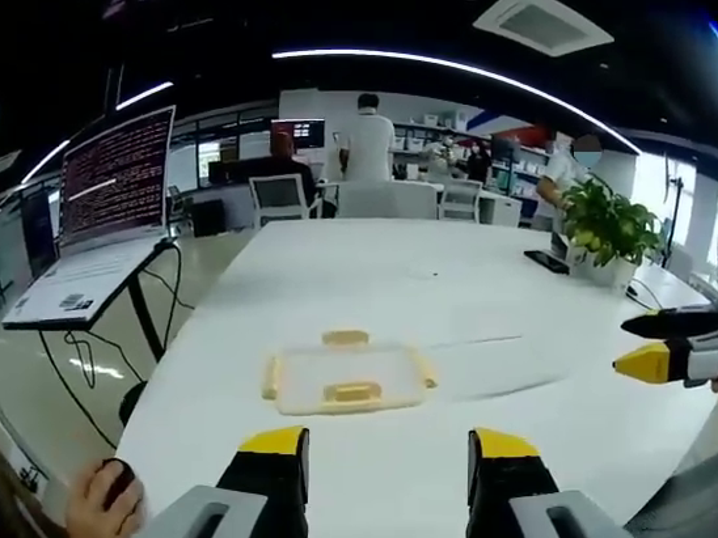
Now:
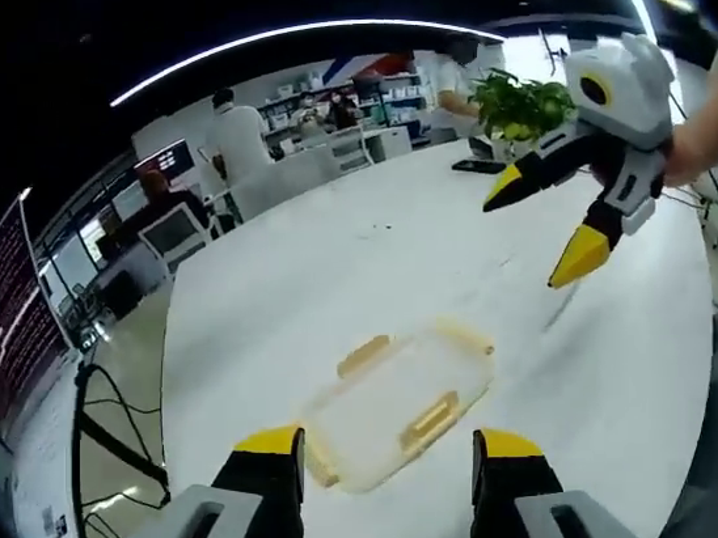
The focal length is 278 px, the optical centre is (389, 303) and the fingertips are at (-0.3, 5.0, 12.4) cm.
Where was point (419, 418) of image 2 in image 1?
[344, 385]
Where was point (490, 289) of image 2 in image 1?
[461, 350]
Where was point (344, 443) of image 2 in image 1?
[291, 380]
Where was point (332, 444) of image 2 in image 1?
[284, 376]
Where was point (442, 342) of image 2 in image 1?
[400, 358]
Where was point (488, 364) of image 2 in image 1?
[423, 392]
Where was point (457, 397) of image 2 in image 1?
[381, 393]
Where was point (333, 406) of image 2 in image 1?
[302, 357]
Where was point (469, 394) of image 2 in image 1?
[394, 401]
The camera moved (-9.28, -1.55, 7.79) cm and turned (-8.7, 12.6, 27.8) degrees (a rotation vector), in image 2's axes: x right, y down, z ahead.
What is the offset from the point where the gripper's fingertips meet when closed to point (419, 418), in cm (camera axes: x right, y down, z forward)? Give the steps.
In image 1: (344, 385)
Lens distortion: small
Corrected for the turn = (344, 385) rotated by (8.7, -12.6, -27.8) degrees = (318, 371)
Parallax in x = 318 - 419 = -101 px
Pixels from centre = 318 - 389 = -71 px
Depth = (focal length * move right - pixels from centre * move ahead) / parallax = (278 * (-9.28) - (-71) * 7.79) / (-101) = (-2579.84 - (-553.09)) / (-101) = -2026.75 / (-101) = 20.1 cm
Right of the camera ~ 2.3 cm
Down from the camera ~ 8.8 cm
Offset = (right, down, depth) - fingertips = (2.3, 8.8, 20.1) - (-0.3, 5.0, 12.4) = (2.6, 3.8, 7.7) cm
Between the fingers? no
